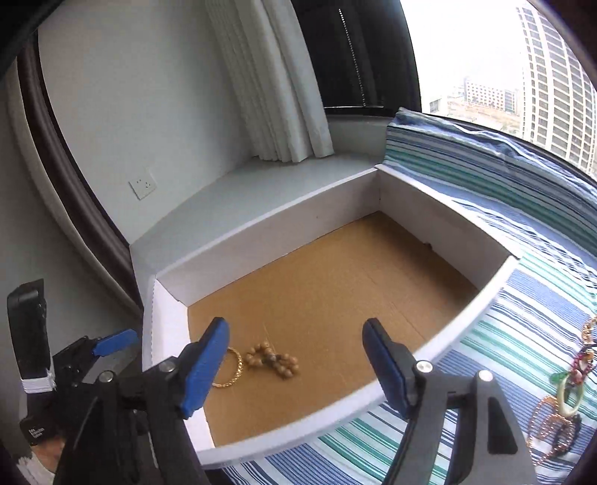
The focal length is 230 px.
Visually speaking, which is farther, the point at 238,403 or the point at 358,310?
the point at 358,310

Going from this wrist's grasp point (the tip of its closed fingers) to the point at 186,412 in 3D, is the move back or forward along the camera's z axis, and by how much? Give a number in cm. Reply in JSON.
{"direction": "back", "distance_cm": 6.9}

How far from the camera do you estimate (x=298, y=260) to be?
1.383ft

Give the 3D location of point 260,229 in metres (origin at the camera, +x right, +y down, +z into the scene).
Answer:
(-0.058, -0.047, 0.384)

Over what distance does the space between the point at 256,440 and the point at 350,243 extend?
1.163ft

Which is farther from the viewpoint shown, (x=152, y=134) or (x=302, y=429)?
(x=152, y=134)

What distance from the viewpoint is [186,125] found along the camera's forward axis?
704 mm

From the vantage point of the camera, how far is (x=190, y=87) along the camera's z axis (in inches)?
24.90

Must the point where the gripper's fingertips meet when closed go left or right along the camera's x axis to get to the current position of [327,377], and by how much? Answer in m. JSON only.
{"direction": "right", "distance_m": 0.040}

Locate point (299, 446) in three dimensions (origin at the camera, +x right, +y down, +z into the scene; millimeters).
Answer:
(5, 226, 207)

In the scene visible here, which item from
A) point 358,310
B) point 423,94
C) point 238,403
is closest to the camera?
point 238,403

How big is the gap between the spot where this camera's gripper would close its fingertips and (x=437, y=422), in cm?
9.5

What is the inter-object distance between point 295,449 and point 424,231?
1.274 ft

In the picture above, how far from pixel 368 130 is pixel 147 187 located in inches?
31.96

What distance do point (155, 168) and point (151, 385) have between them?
34.97 inches

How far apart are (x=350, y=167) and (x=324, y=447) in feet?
2.234

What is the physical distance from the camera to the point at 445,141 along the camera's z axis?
44.4 centimetres

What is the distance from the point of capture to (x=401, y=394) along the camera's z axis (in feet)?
0.216

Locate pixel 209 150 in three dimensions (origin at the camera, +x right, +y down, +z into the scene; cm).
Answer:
(-34.8, -43.6, 81.6)

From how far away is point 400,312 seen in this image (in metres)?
0.296

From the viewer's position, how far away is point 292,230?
1.356ft

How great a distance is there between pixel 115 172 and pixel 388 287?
913 millimetres

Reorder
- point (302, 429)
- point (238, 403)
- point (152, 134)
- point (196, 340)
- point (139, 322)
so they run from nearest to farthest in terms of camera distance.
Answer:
point (302, 429), point (238, 403), point (196, 340), point (152, 134), point (139, 322)

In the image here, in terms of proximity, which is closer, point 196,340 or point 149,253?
point 196,340

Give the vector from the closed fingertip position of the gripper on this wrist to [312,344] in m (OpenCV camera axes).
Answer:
(0.023, 0.083, 0.172)

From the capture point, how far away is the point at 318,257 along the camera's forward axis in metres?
0.415

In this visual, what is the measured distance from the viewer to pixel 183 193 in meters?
0.828
